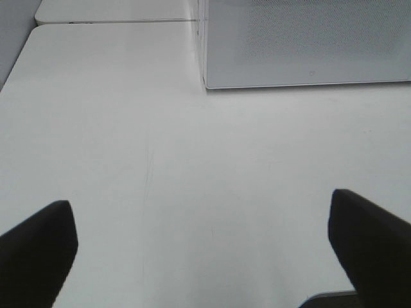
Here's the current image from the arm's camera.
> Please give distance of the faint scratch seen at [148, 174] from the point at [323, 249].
24.7 centimeters
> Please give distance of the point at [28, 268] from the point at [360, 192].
42.7 centimeters
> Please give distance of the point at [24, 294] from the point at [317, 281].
33.8 centimeters
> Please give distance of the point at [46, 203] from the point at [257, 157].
29.9 centimeters
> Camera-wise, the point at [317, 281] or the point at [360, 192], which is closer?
the point at [317, 281]
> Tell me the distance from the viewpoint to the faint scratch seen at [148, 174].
45.2 centimeters
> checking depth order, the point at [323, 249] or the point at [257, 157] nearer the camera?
the point at [323, 249]
